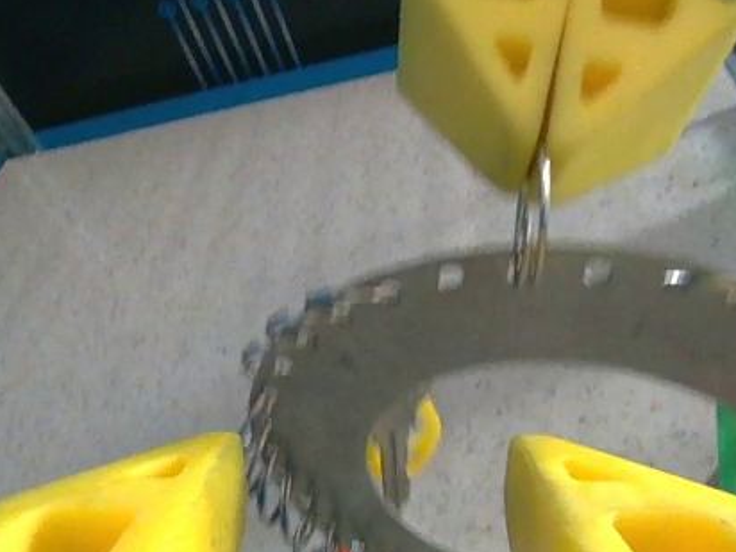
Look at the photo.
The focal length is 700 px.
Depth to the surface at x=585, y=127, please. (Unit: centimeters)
Looks like 9.1 cm.
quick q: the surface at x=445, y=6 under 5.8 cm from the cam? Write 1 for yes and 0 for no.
0
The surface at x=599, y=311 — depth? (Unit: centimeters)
It's 10.9 cm away.
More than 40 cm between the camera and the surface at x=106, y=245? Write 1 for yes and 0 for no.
1
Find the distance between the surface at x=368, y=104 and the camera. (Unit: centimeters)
61.0 cm, roughly.
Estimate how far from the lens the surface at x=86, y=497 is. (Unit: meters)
Roughly 0.074 m.
